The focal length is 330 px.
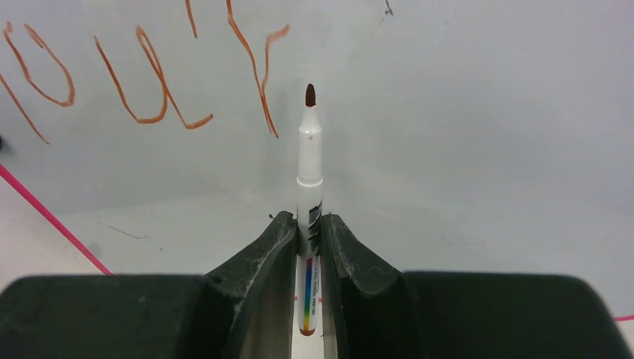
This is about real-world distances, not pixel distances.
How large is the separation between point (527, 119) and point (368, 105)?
6.0 centimetres

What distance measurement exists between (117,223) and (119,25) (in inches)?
5.24

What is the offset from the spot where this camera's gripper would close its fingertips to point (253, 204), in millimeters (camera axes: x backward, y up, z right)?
(-24, 5, -29)

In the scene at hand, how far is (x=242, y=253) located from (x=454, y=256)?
0.496 ft

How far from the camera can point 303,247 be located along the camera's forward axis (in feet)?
0.46

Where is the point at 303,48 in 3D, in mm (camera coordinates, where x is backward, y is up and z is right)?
(-107, 43, -4)

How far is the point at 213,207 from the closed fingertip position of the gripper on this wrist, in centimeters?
6.0

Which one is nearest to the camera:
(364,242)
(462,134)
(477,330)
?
(477,330)

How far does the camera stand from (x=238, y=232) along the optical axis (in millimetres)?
195

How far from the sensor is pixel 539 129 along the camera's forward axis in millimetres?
124

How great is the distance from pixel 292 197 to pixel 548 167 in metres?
0.12

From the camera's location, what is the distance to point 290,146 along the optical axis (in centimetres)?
14.0

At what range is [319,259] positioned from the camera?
0.471ft

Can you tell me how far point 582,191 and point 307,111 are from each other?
0.13 meters

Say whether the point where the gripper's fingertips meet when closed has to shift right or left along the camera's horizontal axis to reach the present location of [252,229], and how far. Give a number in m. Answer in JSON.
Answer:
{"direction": "left", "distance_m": 0.034}

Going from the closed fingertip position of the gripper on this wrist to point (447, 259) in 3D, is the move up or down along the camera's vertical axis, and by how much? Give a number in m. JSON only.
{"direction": "down", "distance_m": 0.032}

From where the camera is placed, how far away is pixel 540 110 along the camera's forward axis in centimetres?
11.7

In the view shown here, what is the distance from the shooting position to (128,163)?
0.514ft

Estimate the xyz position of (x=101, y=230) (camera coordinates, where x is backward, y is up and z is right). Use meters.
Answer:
(-0.207, -0.033, -0.137)

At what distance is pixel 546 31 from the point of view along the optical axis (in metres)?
0.10

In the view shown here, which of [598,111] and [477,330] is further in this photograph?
[598,111]

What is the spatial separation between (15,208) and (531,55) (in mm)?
272

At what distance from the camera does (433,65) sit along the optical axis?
10.8cm

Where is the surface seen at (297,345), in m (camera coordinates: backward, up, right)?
(-0.271, -0.139, -0.015)

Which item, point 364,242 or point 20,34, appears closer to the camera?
point 20,34

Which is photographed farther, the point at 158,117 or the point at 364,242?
the point at 364,242

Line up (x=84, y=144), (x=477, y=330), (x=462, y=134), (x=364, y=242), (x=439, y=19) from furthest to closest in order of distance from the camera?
1. (x=364, y=242)
2. (x=84, y=144)
3. (x=462, y=134)
4. (x=439, y=19)
5. (x=477, y=330)
